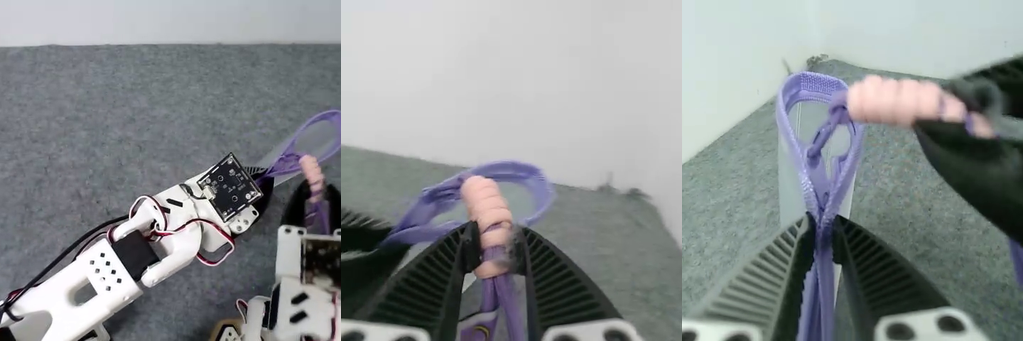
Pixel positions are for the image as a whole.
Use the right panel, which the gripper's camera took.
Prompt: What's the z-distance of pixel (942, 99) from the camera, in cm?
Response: 9.8 centimetres

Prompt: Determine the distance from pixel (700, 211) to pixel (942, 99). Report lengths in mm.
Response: 392 millimetres

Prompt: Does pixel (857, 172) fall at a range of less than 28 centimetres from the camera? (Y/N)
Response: N

